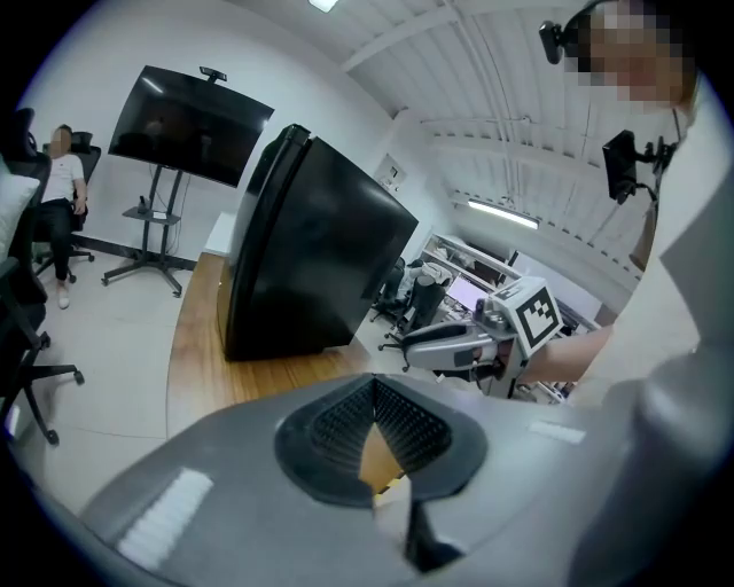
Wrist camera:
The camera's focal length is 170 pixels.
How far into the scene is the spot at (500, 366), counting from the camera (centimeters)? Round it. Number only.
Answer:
17
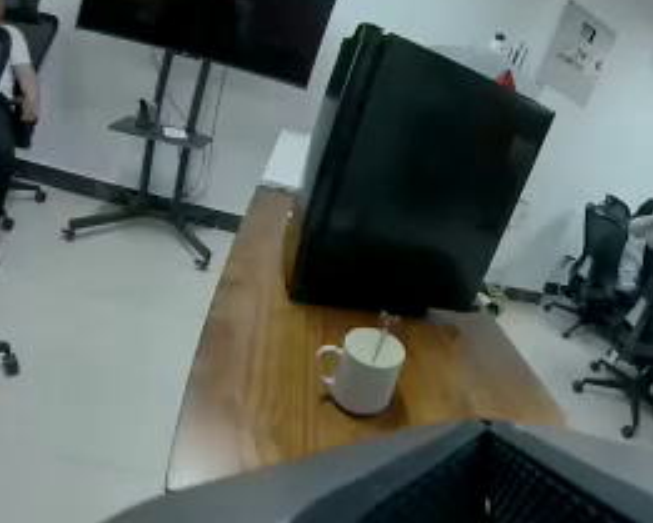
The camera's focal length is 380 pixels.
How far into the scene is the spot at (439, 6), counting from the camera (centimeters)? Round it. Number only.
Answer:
187
